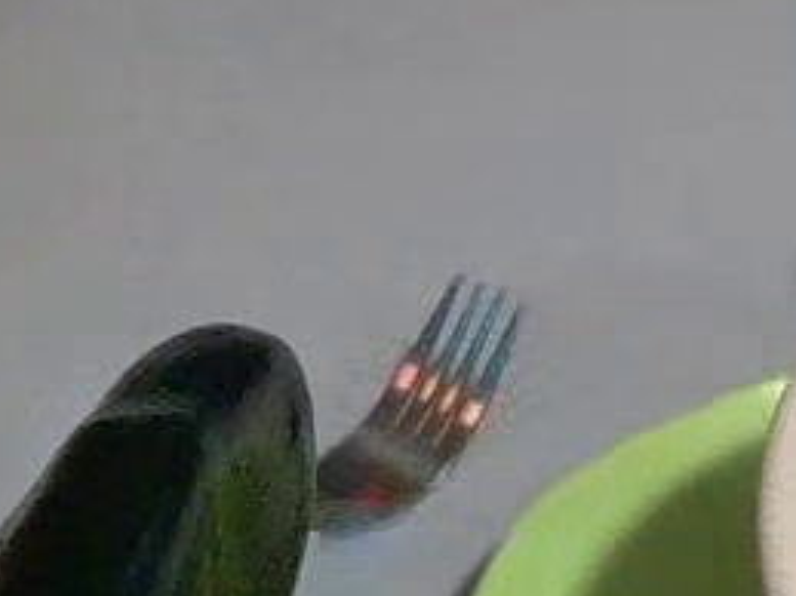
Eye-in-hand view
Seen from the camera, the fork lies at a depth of 0.268m.
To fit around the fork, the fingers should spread 0.022m.
